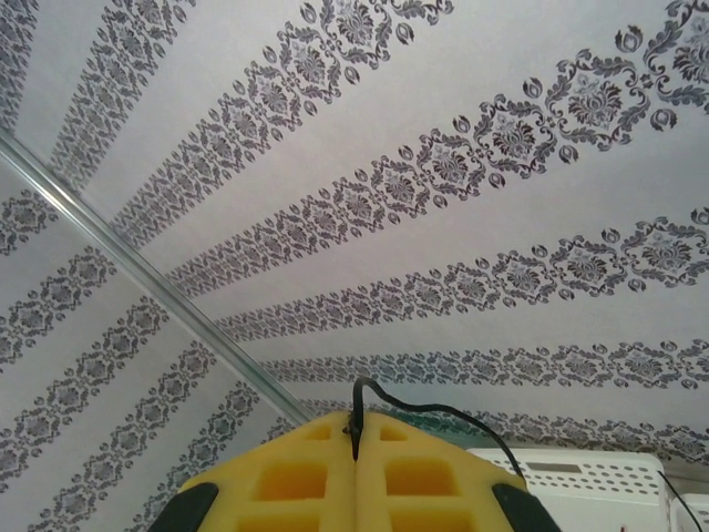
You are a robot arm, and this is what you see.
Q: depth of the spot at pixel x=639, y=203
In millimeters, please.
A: ~314 mm
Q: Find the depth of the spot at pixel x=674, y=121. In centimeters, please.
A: ~26.8 cm
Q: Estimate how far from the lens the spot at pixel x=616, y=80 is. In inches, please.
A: ~10.6 in
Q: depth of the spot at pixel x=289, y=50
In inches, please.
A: ~14.5 in
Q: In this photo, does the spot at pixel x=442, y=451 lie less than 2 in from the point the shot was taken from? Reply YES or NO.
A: NO
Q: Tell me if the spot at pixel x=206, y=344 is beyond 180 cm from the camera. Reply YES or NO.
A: NO
